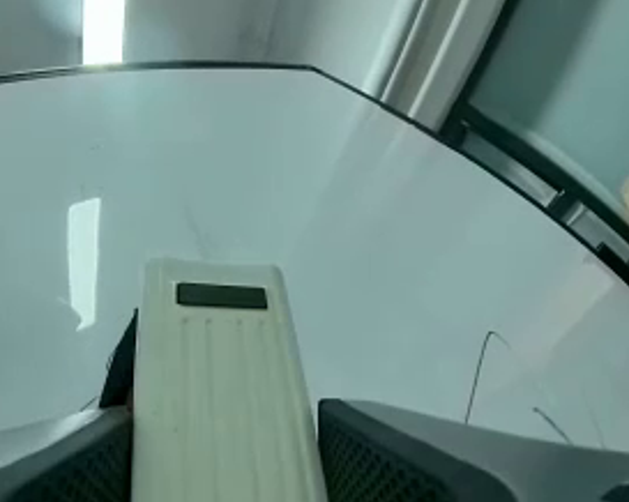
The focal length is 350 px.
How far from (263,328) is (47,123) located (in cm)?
22.3

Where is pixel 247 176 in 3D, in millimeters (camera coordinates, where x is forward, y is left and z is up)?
(236, 45, 53)

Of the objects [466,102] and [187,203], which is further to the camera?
[466,102]

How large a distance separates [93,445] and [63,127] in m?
0.225

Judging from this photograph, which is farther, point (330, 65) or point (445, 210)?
point (330, 65)

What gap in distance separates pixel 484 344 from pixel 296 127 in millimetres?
250

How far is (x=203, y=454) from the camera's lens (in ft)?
0.250

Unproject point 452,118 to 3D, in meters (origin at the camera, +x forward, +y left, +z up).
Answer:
(2.260, -0.940, 0.859)

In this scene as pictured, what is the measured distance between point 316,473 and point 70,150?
217 mm

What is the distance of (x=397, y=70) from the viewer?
169.1 centimetres

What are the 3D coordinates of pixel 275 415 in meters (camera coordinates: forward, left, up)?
(0.089, 0.009, -0.045)

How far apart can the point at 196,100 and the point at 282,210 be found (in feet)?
0.564

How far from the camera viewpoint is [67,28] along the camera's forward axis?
1.280 m

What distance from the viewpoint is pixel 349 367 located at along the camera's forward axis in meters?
0.156

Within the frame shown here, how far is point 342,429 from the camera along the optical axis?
8.1 cm

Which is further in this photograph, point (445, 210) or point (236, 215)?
point (445, 210)

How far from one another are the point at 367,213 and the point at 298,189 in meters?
0.056

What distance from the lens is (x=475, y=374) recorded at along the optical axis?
191mm

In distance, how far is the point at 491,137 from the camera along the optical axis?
2133mm

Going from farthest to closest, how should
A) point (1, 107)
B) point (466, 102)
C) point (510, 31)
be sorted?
point (466, 102) > point (510, 31) > point (1, 107)

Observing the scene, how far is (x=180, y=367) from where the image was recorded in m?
0.087

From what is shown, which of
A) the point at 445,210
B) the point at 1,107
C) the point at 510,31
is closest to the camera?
the point at 1,107

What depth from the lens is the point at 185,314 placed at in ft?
0.307
